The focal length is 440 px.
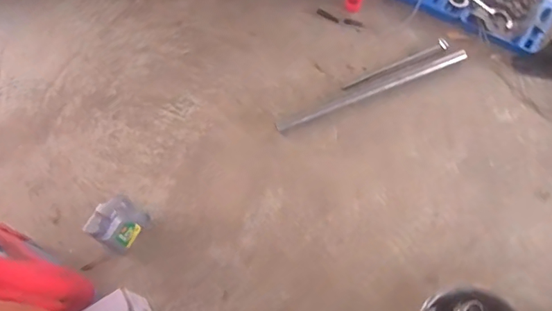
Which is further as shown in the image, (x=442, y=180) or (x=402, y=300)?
(x=442, y=180)

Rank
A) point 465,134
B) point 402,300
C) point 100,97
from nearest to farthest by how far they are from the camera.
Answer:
1. point 402,300
2. point 465,134
3. point 100,97

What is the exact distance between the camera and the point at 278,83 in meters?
1.836

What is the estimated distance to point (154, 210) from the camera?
1609 millimetres

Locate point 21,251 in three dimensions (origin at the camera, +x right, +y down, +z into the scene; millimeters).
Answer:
(-774, 292, 1347)

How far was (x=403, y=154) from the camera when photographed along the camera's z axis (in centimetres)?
162.5

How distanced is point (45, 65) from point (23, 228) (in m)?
0.705

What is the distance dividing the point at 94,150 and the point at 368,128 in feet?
3.403

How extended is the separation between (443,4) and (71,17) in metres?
1.661

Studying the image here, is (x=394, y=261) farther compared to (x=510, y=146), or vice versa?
(x=510, y=146)

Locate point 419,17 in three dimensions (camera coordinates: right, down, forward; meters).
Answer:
(0.625, -0.600, 1.933)

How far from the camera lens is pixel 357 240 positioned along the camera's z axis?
5.106 ft

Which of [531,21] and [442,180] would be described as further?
[531,21]

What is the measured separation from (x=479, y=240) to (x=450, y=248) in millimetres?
110

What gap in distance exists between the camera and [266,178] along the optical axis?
162.0 cm

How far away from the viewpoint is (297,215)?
1.585m

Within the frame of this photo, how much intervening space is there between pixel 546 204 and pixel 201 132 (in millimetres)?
1278

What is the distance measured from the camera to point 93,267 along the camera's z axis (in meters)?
1.521

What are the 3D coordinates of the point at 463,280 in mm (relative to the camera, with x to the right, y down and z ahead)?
(612, 409, 1447)

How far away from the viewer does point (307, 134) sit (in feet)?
5.572

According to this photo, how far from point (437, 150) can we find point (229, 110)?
811 millimetres

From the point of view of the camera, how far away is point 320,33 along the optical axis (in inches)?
76.72

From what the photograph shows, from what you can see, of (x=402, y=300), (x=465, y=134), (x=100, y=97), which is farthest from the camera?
(x=100, y=97)
